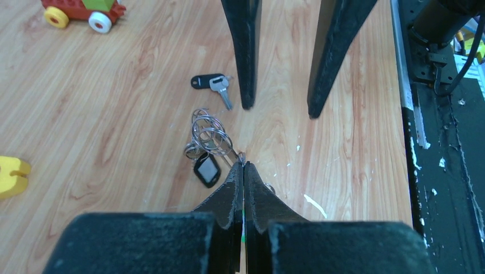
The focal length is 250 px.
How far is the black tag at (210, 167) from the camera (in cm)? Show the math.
Real size ≈ 2.6 cm
Endpoints: (198, 177), (217, 162)
Size in pixels = √((217 − 198)² + (177 − 162)²) = 24 px
Distance from the camera = focal length × real size / size in pixels = 250 × 2.6 / 24 = 27.1 cm
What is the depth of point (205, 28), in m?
0.39
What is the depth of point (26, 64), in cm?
33.5
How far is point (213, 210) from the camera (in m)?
0.08
